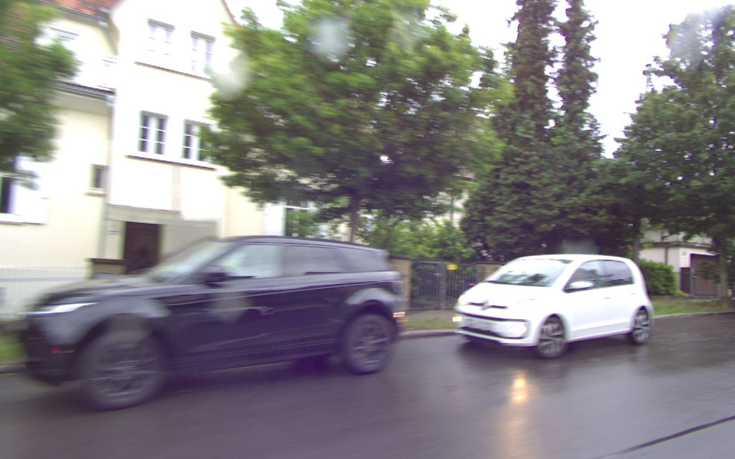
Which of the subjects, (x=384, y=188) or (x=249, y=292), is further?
(x=384, y=188)

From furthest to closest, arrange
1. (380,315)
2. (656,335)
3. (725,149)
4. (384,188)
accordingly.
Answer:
1. (725,149)
2. (384,188)
3. (656,335)
4. (380,315)

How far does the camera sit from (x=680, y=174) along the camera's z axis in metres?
14.1

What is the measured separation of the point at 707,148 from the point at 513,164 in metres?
5.53

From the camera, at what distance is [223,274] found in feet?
15.4

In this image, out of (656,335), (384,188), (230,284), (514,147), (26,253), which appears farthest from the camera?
(514,147)

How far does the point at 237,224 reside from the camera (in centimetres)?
1375

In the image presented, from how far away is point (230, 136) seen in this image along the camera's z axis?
8.38 m

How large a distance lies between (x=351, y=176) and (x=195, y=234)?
696 cm

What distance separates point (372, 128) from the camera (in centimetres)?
759

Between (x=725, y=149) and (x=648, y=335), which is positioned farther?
(x=725, y=149)

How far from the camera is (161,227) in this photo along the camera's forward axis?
12216 mm

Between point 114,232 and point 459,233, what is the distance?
469 inches

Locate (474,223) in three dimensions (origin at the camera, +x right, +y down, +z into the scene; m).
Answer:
(4.00, -0.21, 17.18)

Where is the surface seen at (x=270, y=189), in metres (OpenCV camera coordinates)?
(-1.77, -0.71, 8.33)

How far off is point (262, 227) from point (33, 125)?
7875mm

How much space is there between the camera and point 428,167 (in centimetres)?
848

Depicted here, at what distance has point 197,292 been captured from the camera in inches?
174

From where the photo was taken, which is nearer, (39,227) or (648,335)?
(648,335)

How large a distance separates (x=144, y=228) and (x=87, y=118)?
3.11 metres

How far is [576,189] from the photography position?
14.5 m

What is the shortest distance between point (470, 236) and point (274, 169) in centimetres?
1006

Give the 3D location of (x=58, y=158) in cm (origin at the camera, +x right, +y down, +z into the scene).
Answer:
(-785, -172, 1156)
